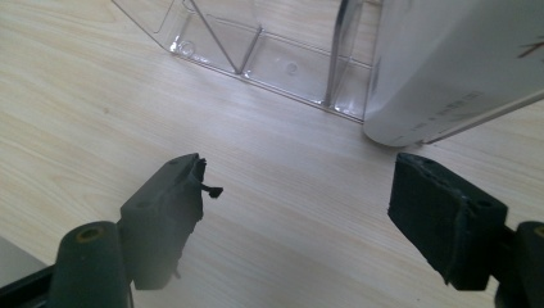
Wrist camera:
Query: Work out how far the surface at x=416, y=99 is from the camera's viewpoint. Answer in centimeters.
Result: 12.2 cm
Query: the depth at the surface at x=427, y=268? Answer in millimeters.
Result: 199 mm
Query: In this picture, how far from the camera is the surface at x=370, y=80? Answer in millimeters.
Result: 219 mm
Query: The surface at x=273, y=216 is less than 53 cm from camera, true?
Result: yes
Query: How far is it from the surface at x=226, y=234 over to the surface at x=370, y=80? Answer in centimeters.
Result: 16.9 cm
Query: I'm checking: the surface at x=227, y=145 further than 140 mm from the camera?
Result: yes
